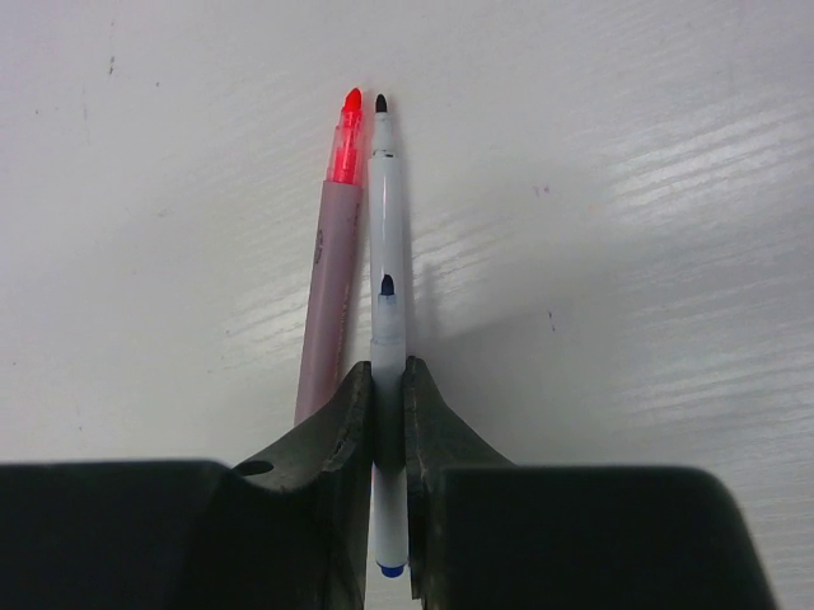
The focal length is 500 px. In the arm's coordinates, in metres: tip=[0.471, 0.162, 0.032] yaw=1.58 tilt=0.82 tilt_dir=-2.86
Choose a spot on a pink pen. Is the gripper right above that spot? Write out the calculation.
Pink pen: at (333, 254)
Where the gripper would land: (391, 373)
Gap right in the image ≈ -0.015 m
Gap up in the image ≈ 0.035 m
Image right, in the arm's axes = (cos(yaw), sin(yaw)) = (cos(1.58), sin(1.58)) = (-0.009, 1.000)
Image up, in the arm's axes = (-sin(yaw), cos(yaw)) = (-1.000, -0.009)
Move = gap right * image right + gap up * image up = -0.015 * (-0.009, 1.000) + 0.035 * (-1.000, -0.009) = (-0.035, -0.015) m
New position = tip + move = (0.471, 0.162) + (-0.035, -0.015) = (0.436, 0.147) m
Length of the move = sqrt((-0.035)^2 + (-0.015)^2) = 0.038 m
Lined up (within 0.02 m)? 0.038 >= 0.02, so no
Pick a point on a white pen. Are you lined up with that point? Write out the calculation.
White pen: at (384, 229)
Where the gripper would land: (391, 373)
Gap right in the image ≈ 0.000 m
Gap up in the image ≈ 0.042 m
Image right, in the arm's axes = (cos(yaw), sin(yaw)) = (cos(1.58), sin(1.58)) = (-0.009, 1.000)
Image up, in the arm's axes = (-sin(yaw), cos(yaw)) = (-1.000, -0.009)
Move = gap right * image right + gap up * image up = 0.000 * (-0.009, 1.000) + 0.042 * (-1.000, -0.009) = (-0.042, 0.000) m
New position = tip + move = (0.471, 0.162) + (-0.042, 0.000) = (0.429, 0.162) m
Length of the move = sqrt((-0.042)^2 + 0.000^2) = 0.042 m
Lined up (within 0.02 m)? 0.042 >= 0.02, so no
